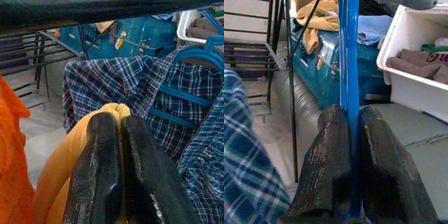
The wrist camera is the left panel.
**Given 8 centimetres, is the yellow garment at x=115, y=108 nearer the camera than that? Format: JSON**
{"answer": false}

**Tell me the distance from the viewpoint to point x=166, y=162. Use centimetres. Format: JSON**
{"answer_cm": 6.4}

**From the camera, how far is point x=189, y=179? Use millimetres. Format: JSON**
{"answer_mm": 293}

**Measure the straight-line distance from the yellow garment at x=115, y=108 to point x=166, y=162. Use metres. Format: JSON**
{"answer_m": 0.051}

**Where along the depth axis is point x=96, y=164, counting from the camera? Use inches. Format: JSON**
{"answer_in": 2.4}

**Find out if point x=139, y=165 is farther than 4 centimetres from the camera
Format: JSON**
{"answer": true}

